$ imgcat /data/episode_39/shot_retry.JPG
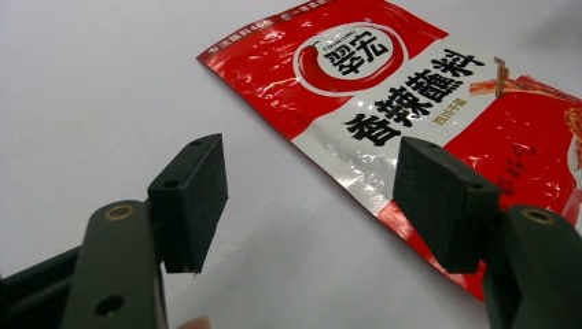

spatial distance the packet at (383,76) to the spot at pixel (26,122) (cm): 21.3
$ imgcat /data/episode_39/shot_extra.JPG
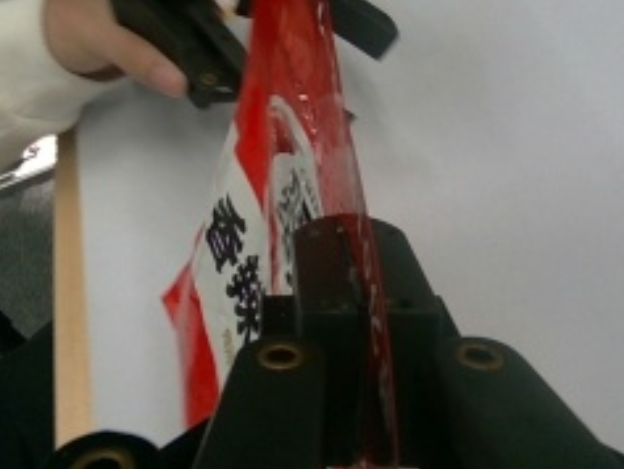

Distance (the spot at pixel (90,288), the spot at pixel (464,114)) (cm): 22.5
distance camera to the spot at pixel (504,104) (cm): 30.6
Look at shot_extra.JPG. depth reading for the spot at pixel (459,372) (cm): 6.9
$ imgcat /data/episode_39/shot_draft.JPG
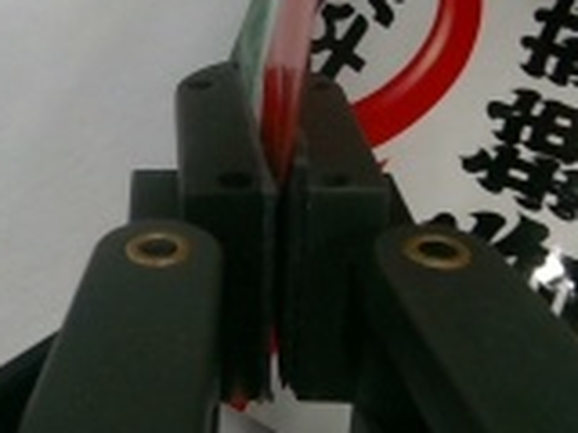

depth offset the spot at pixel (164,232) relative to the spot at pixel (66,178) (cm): -5.3
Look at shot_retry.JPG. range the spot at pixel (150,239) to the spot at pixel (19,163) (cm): 14.6
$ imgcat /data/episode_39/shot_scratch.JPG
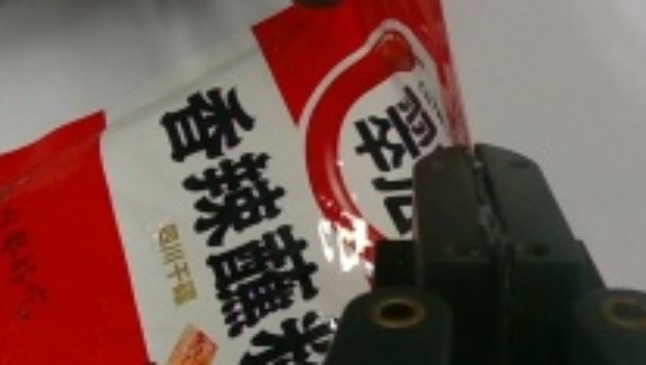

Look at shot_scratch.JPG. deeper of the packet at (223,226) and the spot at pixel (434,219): packet at (223,226)
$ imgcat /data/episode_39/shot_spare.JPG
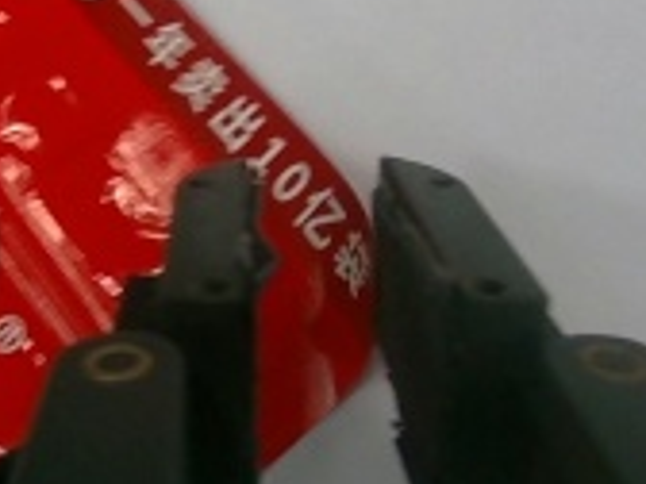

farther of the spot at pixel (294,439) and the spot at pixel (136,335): spot at pixel (294,439)
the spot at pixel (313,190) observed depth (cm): 12.0
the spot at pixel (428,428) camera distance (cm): 7.9
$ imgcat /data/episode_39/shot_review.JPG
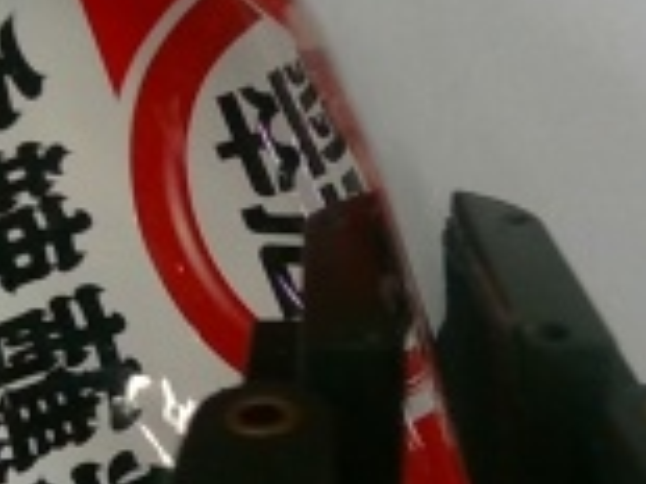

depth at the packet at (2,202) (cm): 15.2
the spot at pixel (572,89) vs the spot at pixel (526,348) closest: spot at pixel (526,348)
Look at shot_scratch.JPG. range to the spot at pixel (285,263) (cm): 18.5
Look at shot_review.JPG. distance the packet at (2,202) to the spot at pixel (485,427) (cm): 10.1
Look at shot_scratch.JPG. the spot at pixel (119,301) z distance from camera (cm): 19.2
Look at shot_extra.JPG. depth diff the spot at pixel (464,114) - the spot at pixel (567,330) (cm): 6.2
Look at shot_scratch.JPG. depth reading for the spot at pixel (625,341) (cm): 6.5
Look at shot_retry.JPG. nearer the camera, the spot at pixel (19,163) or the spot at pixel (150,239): spot at pixel (150,239)
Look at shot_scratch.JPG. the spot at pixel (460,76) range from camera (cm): 20.1
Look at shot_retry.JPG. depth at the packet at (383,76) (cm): 18.4
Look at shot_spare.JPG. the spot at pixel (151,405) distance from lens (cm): 6.5
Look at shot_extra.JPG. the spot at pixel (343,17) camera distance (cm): 29.1
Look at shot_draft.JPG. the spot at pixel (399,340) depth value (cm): 7.2
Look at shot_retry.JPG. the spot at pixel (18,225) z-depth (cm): 13.7
